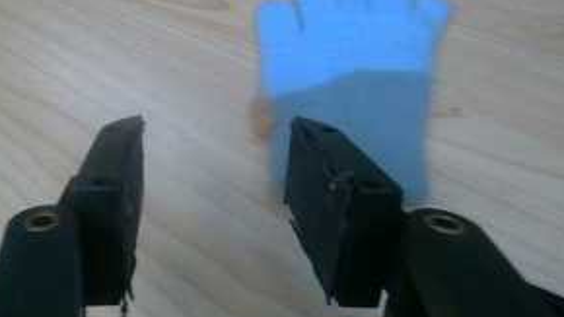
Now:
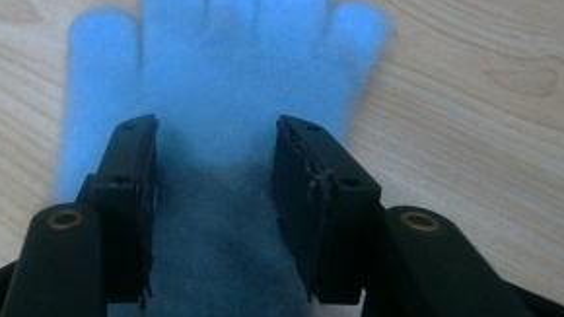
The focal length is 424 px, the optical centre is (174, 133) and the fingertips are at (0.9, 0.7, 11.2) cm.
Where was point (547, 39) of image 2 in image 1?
[560, 6]
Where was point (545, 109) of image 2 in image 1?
[562, 46]
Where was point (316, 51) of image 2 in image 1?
[408, 16]
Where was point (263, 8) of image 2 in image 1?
out of view
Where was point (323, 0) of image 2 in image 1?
out of view
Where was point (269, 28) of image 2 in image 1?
[378, 5]
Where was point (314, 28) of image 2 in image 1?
[404, 3]
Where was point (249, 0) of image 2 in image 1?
out of view
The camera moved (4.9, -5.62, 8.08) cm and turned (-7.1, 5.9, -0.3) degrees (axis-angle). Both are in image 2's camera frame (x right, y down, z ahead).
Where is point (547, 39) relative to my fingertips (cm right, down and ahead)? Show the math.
Match in image 1: (560, 6)
Lens distortion: small
With the camera's turn undone = (560, 6) rotated by (7.1, -5.9, 0.3) degrees = (502, -38)
Disparity in y = -38 − 39 = -77 px
Pixels from centre = -38 − 133 = -171 px
Depth = (focal length × move down − pixels from centre × move ahead) / disparity = (424 × (-5.62) − (-171) × 8.08) / (-77) = (-2382.88 − (-1381.68)) / (-77) = -1001.2 / (-77) = 13.0 cm
Right of the camera ≈ 11.6 cm
Down from the camera ≈ -2.9 cm
Offset = (right, down, depth) − fingertips = (11.6, -2.9, 13.0) − (0.9, 0.7, 11.2) = (10.7, -3.6, 1.8) cm
Between the fingers? no
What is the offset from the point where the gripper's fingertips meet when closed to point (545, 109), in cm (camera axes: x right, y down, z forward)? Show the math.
Match in image 1: (562, 46)
Lens distortion: small
With the camera's turn undone = (562, 46) rotated by (7.1, -5.9, 0.3) degrees = (499, 1)
Disparity in y = 1 − 109 = -108 px
Pixels from centre = 1 − 133 = -132 px
Depth = (focal length × move down − pixels from centre × move ahead) / disparity = (424 × (-5.62) − (-132) × 8.08) / (-108) = (-2382.88 − (-1066.56)) / (-108) = -1316.32 / (-108) = 12.2 cm
Right of the camera = (x − centre x) × depth / focal length = (545 − 174) × 12.2 / 424 = 10.7 cm
Down from the camera = (y − centre y) × depth / focal length = (109 − 133) × 12.2 / 424 = -0.7 cm
Offset = (right, down, depth) − fingertips = (10.7, -0.7, 12.2) − (0.9, 0.7, 11.2) = (9.8, -1.4, 1.0) cm
Between the fingers? no
